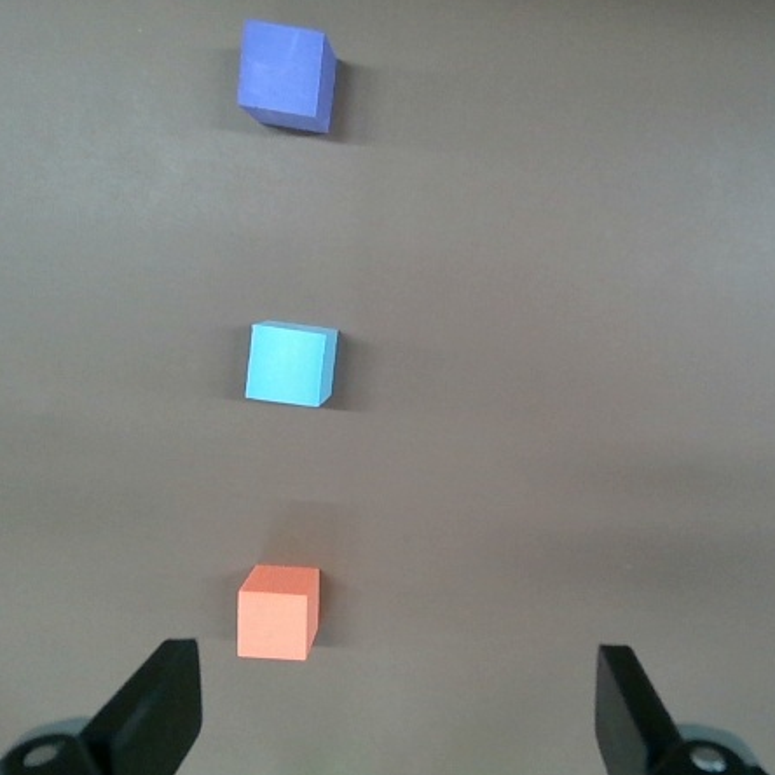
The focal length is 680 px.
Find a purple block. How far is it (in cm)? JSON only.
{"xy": [288, 74], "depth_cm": 50.0}
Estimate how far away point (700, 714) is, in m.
0.682
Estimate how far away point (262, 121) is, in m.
0.550
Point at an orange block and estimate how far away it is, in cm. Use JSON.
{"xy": [278, 613], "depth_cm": 58.9}
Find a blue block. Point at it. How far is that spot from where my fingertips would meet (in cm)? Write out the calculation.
Where the fingertips would meet: at (405, 658), depth ≈ 16.4 cm
Blue block: at (292, 362), depth ≈ 54.1 cm
Forward = object depth - fingertip depth = 54.1 - 16.4 = 37.7 cm
Right of the fingertips ≈ -11.5 cm
Down from the fingertips ≈ -10.0 cm
Total distance = sqrt(forward^2 + right^2 + down^2) = sqrt(37.7^2 + (-11.5)^2 + (-10.0)^2) = 40.7 cm
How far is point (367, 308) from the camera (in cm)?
59.6
